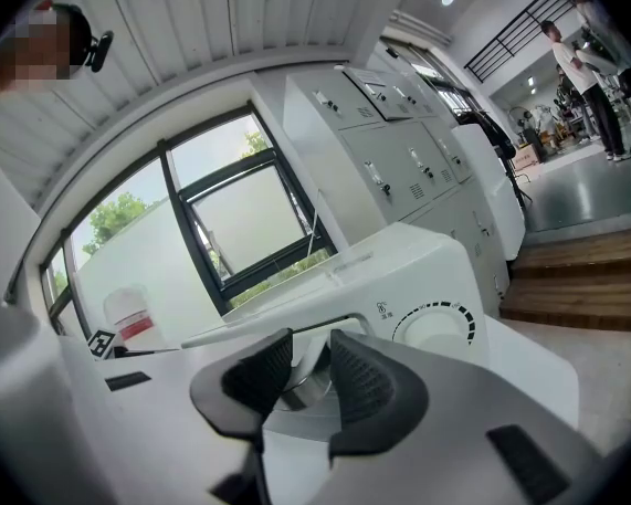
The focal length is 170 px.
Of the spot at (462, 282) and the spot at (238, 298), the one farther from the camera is the spot at (238, 298).
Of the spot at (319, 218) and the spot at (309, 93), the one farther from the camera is the spot at (319, 218).
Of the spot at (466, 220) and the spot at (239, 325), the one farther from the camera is the spot at (466, 220).
